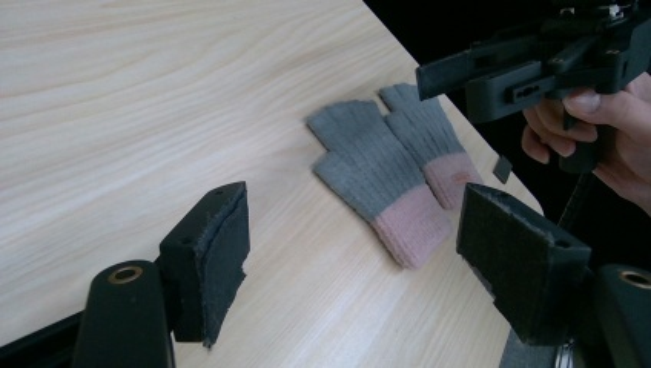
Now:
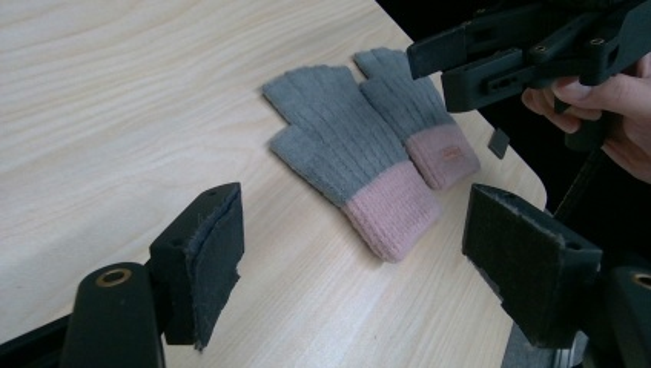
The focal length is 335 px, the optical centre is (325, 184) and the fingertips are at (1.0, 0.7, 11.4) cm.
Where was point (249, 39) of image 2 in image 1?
[295, 76]
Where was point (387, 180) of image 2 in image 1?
[408, 200]
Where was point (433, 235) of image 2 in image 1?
[445, 248]
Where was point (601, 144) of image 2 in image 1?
[593, 168]
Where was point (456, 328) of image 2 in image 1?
[463, 328]
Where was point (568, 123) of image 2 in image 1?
[564, 146]
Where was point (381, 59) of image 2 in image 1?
[402, 93]
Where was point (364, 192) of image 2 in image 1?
[390, 210]
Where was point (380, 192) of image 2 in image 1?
[402, 210]
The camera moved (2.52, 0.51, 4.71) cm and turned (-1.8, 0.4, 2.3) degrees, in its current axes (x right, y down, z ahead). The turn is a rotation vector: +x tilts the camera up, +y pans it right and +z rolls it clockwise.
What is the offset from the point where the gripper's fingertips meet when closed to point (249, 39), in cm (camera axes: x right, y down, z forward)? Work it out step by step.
In image 1: (295, 76)
Lens distortion: small
Without the rotation = (295, 76) rotated by (1.8, -0.4, -2.3) degrees = (288, 66)
Parallax in x = 288 - 249 = 39 px
Pixels from centre = 288 - 325 = -37 px
Depth = (focal length × move right - pixels from centre × move ahead) / parallax = (335 × 2.52 - (-37) × 4.71) / 39 = (844.2 - (-174.27)) / 39 = 1018.47 / 39 = 26.1 cm
Right of the camera ≈ -6.0 cm
Down from the camera ≈ -11.5 cm
From the fingertips = (right, down, depth) - fingertips = (-6.0, -11.5, 26.1) - (1.0, 0.7, 11.4) = (-7.0, -12.2, 14.7) cm
Would the fingertips close on that exact spot? no
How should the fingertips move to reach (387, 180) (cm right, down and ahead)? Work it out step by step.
In image 1: (408, 200)
Lens distortion: small
Without the rotation = (408, 200) rotated by (1.8, -0.4, -2.3) degrees = (406, 186)
Parallax in x = 406 - 387 = 19 px
Pixels from centre = 406 - 325 = 81 px
Depth = (focal length × move right - pixels from centre × move ahead) / parallax = (335 × 2.52 - 81 × 4.71) / 19 = (844.2 - 381.51) / 19 = 462.69 / 19 = 24.4 cm
Right of the camera = (x - centre x) × depth / focal length = (387 - 325) × 24.4 / 335 = 4.5 cm
Down from the camera = (y - centre y) × depth / focal length = (180 - 184) × 24.4 / 335 = -0.3 cm
From the fingertips = (right, down, depth) - fingertips = (4.5, -0.3, 24.4) - (1.0, 0.7, 11.4) = (3.5, -1.0, 13.0) cm
Would the fingertips close on that exact spot? no
